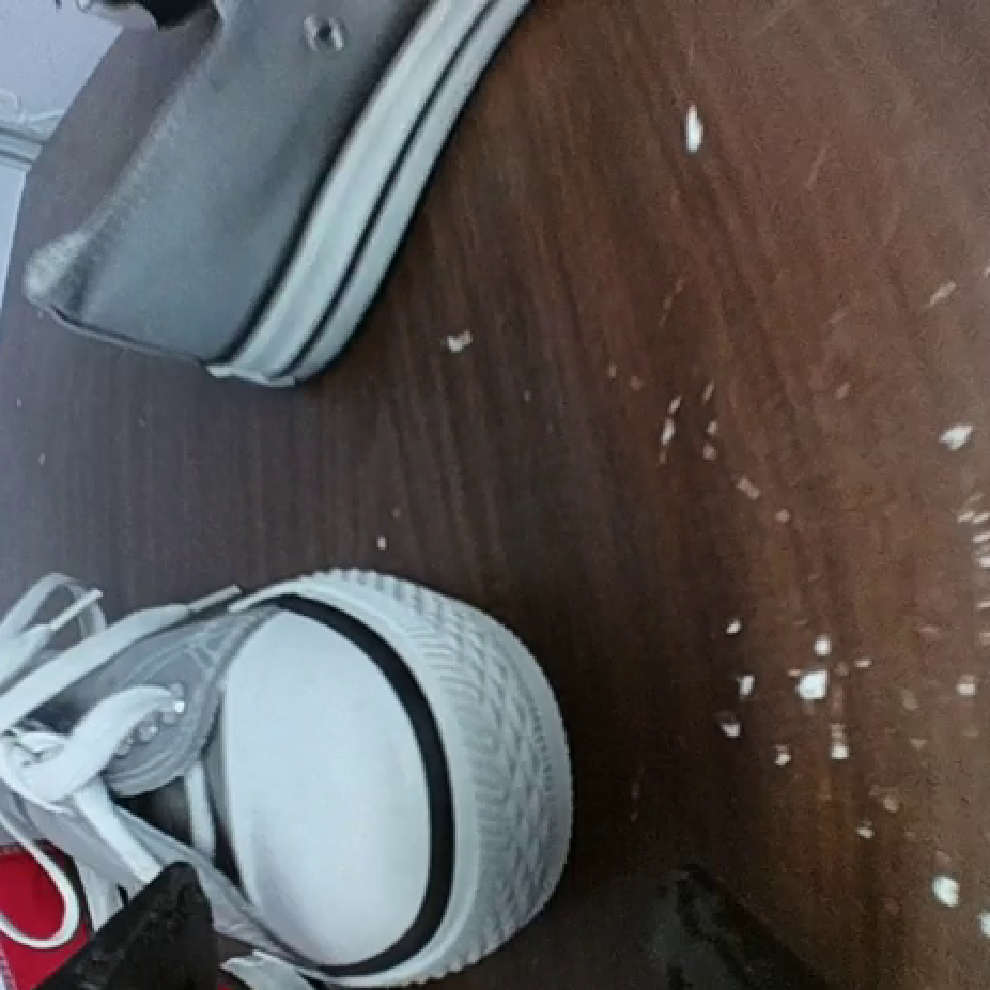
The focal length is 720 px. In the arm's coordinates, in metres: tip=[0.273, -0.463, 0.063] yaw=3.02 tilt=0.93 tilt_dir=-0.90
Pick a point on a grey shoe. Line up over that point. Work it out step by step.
Grey shoe: pixel (238, 251)
Going straight down, the gripper lands at: (461, 898)
Offset right in the image: about -0.058 m
Offset up in the image: about 0.126 m
Image right, in the arm's axes = (cos(yaw), sin(yaw)) = (cos(3.02), sin(3.02)) = (-0.993, 0.121)
Image up, in the arm's axes = (-sin(yaw), cos(yaw)) = (-0.121, -0.993)
Move = offset right * image right + offset up * image up = -0.058 * (-0.993, 0.121) + 0.126 * (-0.121, -0.993) = (0.042, -0.132) m
New position = tip + move = (0.273, -0.463) + (0.042, -0.132) = (0.315, -0.595) m
Length of the move = sqrt(0.042^2 + (-0.132)^2) = 0.139 m
Lined up already (within 0.02 m)? 0.139 >= 0.02, so no
